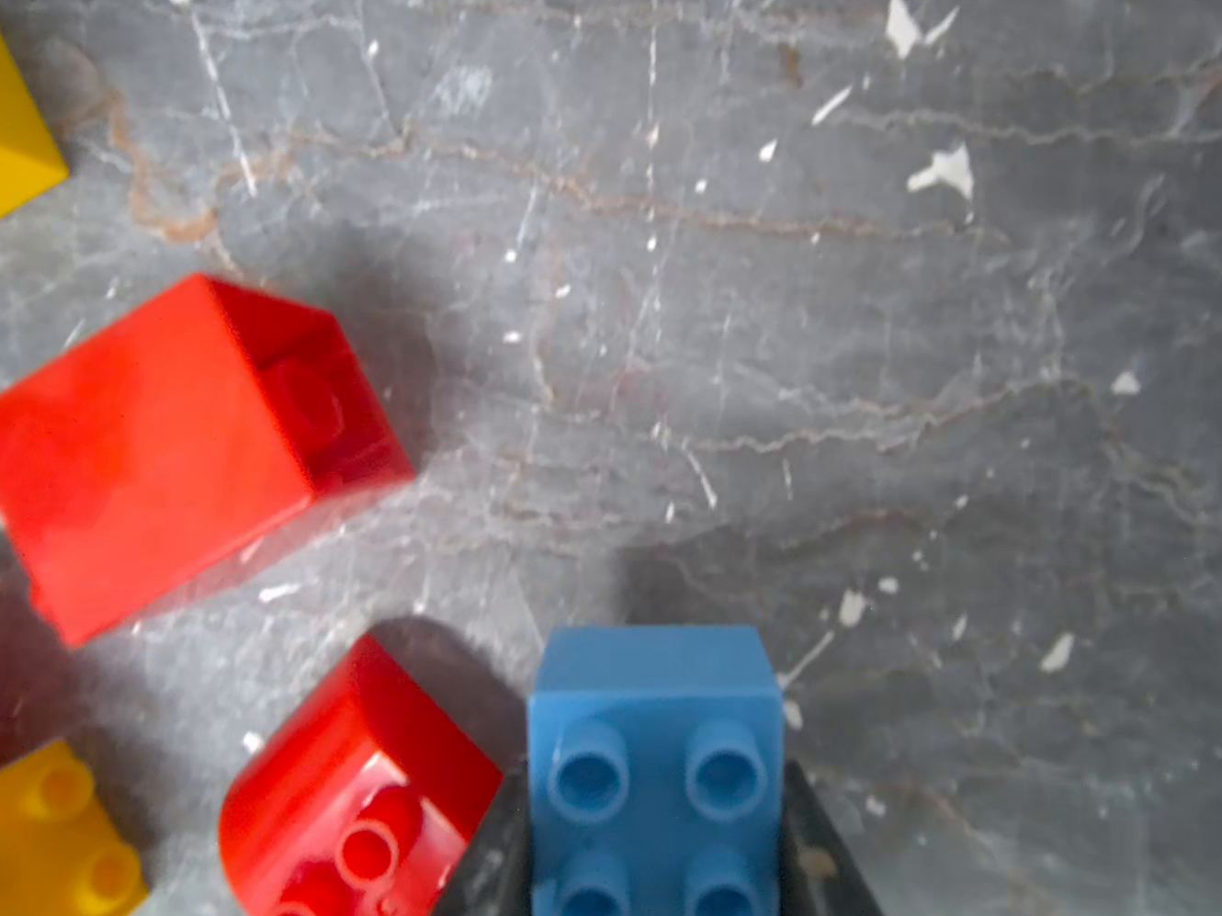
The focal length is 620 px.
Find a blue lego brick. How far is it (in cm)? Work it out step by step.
Pixel: (658, 704)
Edges: (530, 806), (781, 806)
Apparent size = 781 - 530 = 251 px
Actual size ≈ 3.0 cm
Depth = focal length × actual size / apparent size = 620 × 3.0 / 251 = 7.4 cm
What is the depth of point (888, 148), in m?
0.107
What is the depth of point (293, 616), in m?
0.111
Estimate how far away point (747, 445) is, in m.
0.109
